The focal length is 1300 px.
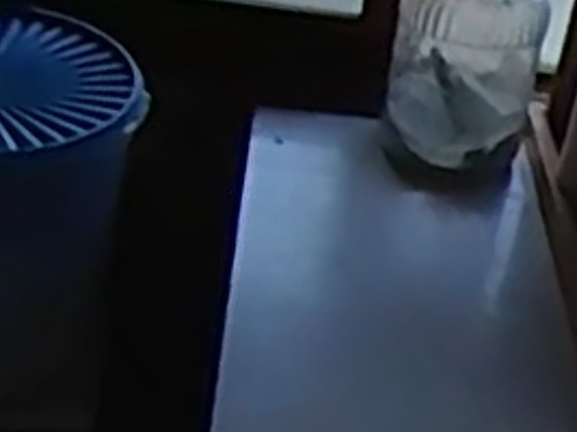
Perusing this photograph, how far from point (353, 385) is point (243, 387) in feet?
0.309

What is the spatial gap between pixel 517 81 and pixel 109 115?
17.13 inches

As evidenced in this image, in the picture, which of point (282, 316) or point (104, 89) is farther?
point (104, 89)

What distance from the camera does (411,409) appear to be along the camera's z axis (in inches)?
42.16

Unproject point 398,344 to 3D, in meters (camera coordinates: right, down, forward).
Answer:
(0.096, 0.112, 1.123)

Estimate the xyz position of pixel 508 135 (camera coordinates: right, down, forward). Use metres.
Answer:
(0.227, -0.083, 1.347)

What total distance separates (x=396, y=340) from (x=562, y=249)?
289mm

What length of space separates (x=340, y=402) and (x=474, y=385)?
4.54 inches

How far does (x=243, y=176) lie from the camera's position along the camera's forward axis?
4.258 ft

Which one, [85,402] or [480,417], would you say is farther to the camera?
[85,402]

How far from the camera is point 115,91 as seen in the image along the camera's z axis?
50.82 inches

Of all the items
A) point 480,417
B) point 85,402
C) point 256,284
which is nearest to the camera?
point 480,417

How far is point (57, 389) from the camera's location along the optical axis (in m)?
1.311

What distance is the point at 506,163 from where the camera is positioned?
138.5 cm

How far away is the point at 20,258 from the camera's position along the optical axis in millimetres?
1258

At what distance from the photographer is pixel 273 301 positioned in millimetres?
1170

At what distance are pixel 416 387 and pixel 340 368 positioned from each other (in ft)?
0.222

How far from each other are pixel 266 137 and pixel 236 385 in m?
0.345

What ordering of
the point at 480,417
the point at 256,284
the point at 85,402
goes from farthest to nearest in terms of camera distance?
1. the point at 85,402
2. the point at 256,284
3. the point at 480,417

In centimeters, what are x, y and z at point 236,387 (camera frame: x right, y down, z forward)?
(-4.4, 14.7, 110.6)

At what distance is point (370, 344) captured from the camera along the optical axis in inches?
44.35

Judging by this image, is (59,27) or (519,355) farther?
(59,27)

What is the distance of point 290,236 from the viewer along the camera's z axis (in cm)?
123.6
